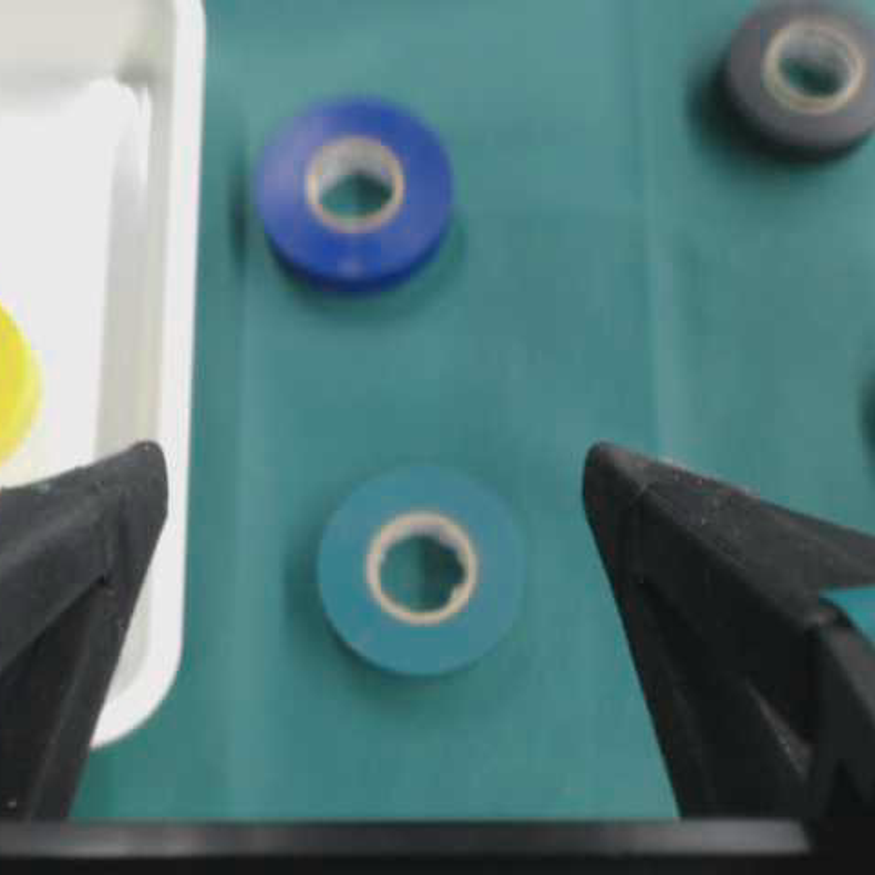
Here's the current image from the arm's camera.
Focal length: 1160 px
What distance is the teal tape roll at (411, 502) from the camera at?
It's roughly 40.4 cm from the lens.
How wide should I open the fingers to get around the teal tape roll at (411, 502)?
7.0 cm
